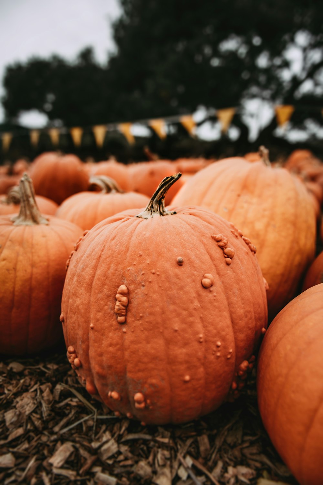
[request] The pumpkin stem at (28, 205) — how long is it?
a: 4.3 centimeters
b: 9.4 centimeters
c: 2.0 centimeters
[reply] b
[request] Estimate the pumpkin at (163, 311)'s real width, not how big it looks in the image.
a: 8.5 centimeters
b: 46.1 centimeters
c: 26.2 centimeters
d: 14.9 centimeters
[reply] c
[request] Please work out how wide the pumpkin stem at (28, 205) is.
a: 2.9 centimeters
b: 1.9 centimeters
[reply] a
[request] Compute the depth of the pumpkin stem at (28, 205) in camera coordinates.
a: 62.6 centimeters
b: 35.0 centimeters
c: 111.9 centimeters
[reply] a
[request] What depth does the camera see the pumpkin at (163, 311) at?
a: 42.6 centimeters
b: 60.2 centimeters
[reply] a
